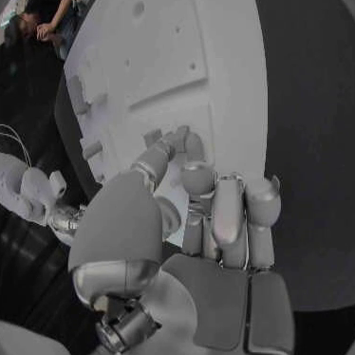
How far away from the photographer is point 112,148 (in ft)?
0.714

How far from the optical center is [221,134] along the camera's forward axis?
124mm

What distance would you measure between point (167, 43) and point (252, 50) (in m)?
0.079

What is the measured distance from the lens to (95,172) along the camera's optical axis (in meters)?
0.289

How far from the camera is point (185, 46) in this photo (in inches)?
3.77

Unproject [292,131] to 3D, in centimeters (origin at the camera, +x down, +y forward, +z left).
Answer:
(-3.6, 9.0, -10.8)

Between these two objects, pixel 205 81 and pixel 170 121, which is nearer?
pixel 205 81

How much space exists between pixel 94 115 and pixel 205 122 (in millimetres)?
227

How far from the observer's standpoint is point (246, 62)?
0.085 m

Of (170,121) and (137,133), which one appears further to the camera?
(137,133)

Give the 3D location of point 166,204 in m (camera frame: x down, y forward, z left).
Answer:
(0.034, 0.199, 0.017)

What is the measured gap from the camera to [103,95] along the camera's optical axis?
0.177 meters

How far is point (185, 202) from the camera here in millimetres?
188

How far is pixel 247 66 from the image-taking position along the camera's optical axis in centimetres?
8.6

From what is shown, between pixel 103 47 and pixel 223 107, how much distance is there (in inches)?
7.23

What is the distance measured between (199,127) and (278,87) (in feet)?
0.269

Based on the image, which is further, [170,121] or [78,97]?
[78,97]
